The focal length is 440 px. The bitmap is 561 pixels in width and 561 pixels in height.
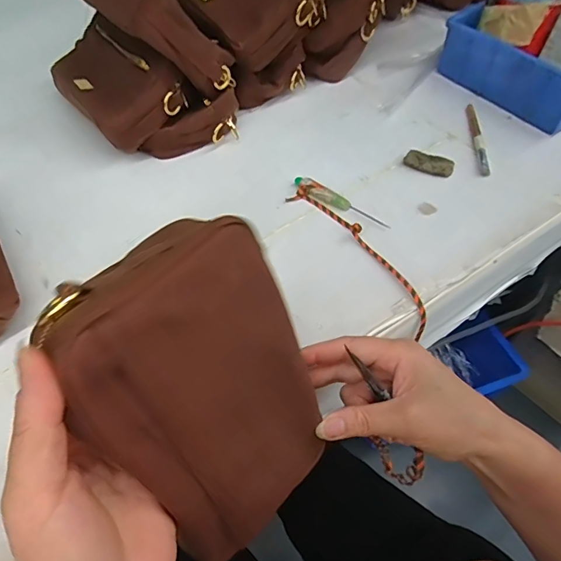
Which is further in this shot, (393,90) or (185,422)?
(393,90)

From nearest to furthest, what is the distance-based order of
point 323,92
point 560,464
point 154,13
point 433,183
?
point 560,464 → point 154,13 → point 433,183 → point 323,92

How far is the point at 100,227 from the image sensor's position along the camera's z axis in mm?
475

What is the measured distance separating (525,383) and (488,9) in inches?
36.13

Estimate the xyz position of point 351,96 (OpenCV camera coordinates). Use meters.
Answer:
(0.089, -0.234, 0.619)

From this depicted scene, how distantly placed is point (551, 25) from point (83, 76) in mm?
562

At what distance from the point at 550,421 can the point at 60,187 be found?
4.200 ft

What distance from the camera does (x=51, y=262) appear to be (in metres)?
0.43

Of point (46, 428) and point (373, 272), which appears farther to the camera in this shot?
point (373, 272)

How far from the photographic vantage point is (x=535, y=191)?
0.50m

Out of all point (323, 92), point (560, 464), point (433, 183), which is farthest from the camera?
point (323, 92)

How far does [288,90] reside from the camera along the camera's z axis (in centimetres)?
61.4

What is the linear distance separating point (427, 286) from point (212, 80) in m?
0.32

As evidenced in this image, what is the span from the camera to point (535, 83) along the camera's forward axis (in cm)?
55.7

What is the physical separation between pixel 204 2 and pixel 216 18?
32mm

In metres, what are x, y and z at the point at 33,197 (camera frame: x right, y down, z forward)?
(-0.275, -0.090, 0.485)

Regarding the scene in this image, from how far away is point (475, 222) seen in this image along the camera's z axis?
18.60 inches

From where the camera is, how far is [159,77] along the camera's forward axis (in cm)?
49.2

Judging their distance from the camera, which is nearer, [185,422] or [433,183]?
[185,422]

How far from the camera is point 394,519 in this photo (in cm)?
49.7

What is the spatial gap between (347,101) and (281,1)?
14.9 cm

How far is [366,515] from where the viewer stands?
50.0 centimetres

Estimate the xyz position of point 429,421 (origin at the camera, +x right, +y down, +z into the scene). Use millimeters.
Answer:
(92, 89, 267)
